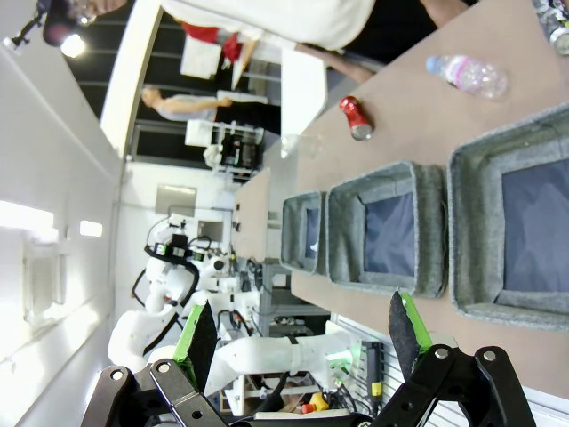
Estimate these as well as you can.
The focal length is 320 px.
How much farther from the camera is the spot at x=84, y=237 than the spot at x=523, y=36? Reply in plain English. The depth gap between the spot at x=523, y=36 and the farther spot at x=84, y=237 is 3.31m.
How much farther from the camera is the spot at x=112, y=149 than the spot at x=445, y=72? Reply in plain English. The depth gap between the spot at x=445, y=72 and the farther spot at x=112, y=149 is 4.33m.
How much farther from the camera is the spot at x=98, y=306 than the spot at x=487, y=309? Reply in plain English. The depth gap between the spot at x=487, y=309 and the farther spot at x=98, y=306 is 3.74m.
